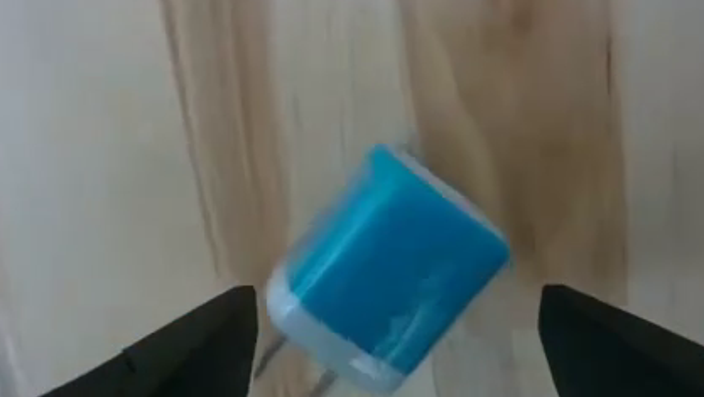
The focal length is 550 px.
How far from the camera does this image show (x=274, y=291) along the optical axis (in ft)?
0.28

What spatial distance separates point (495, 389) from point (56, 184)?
10.4 centimetres

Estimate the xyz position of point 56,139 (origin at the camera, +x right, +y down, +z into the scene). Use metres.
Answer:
(-0.059, -0.012, 0.110)

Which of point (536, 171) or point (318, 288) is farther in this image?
point (536, 171)

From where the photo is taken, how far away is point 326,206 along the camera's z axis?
112mm

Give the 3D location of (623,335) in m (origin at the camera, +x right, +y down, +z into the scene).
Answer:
(0.040, 0.020, 0.080)

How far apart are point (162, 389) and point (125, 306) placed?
0.194 feet

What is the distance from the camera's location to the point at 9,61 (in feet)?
0.35

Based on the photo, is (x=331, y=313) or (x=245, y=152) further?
(x=245, y=152)

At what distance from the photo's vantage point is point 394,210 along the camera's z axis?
8.1cm

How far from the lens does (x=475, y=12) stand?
102mm

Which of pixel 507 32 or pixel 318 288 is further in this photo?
pixel 507 32

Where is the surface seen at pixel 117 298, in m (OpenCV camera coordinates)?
(-0.051, 0.022, 0.118)

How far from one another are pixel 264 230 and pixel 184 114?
1.10 inches

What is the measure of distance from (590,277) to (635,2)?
5.5cm

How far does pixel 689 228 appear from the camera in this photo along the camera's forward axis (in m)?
0.11

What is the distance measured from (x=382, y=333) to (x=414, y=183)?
0.02 m

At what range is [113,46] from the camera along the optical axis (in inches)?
4.14

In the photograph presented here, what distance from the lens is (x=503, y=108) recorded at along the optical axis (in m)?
0.11

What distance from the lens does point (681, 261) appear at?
113mm

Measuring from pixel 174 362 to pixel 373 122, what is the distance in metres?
0.06
